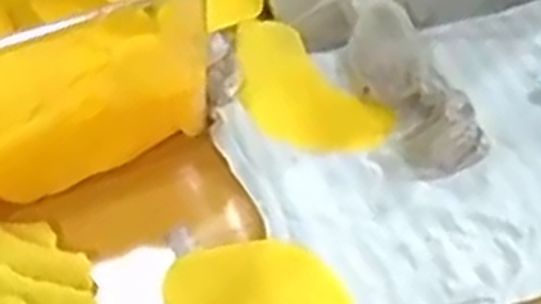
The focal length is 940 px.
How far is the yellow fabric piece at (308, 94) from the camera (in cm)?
62.5
